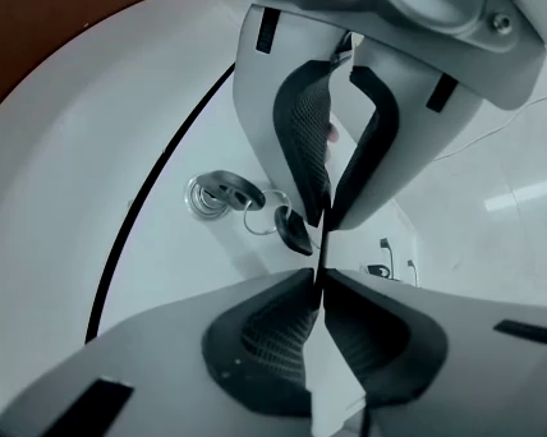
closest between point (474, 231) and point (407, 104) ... point (407, 104)
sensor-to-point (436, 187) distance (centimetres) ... 43.5
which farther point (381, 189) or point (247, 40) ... point (381, 189)
